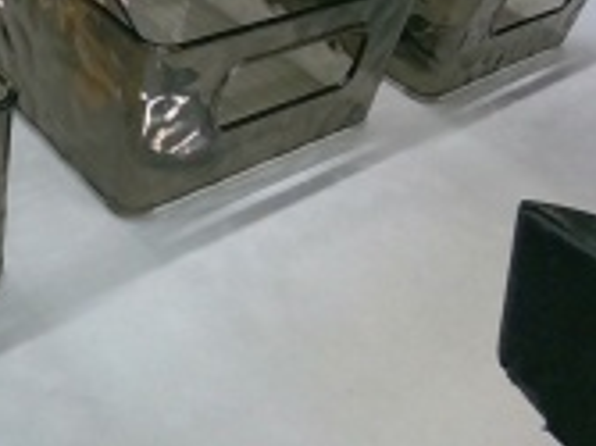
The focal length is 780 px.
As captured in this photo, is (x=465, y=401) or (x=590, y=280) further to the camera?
(x=465, y=401)

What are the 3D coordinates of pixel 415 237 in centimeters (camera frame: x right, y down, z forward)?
(4.6, 0.6, 33.0)

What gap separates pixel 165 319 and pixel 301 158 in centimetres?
11.6

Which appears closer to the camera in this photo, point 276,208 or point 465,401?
point 465,401

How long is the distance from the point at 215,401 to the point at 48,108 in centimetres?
13.6

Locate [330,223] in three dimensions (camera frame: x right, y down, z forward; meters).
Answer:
(0.012, 0.000, 0.323)

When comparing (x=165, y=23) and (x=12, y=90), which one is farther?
(x=165, y=23)

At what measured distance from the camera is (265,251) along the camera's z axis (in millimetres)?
300

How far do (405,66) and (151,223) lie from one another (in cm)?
17.9

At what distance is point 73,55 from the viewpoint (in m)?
0.27

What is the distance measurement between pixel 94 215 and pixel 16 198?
3.1cm

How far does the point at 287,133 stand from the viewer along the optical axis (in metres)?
0.34

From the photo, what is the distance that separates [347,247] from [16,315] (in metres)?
0.13

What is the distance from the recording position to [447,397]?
10.70 inches

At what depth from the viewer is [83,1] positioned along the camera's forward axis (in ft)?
0.84

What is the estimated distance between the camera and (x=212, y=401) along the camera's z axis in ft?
0.80

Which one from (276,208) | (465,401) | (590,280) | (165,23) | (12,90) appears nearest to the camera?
(590,280)

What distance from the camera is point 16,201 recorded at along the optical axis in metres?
0.28

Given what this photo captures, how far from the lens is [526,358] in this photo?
0.10m

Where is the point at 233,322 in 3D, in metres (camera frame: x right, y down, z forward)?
(-0.023, 0.034, 0.269)

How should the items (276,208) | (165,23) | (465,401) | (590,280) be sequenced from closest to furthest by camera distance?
(590,280), (465,401), (276,208), (165,23)

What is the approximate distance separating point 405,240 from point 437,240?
1.5 cm

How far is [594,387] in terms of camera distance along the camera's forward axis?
0.09m
